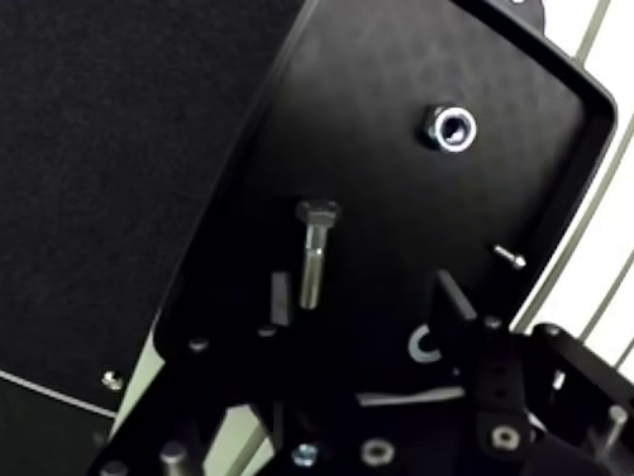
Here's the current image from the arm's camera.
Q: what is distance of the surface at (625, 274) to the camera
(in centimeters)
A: 25 centimeters, roughly.
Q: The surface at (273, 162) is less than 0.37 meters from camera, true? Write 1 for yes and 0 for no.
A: 1
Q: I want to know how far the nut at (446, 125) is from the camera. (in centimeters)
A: Around 19 centimeters.
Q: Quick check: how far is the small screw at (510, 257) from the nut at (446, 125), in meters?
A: About 0.07 meters, straight-line.
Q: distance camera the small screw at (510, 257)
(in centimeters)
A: Looks like 22 centimeters.
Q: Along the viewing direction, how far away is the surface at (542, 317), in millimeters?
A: Maybe 245 millimeters.
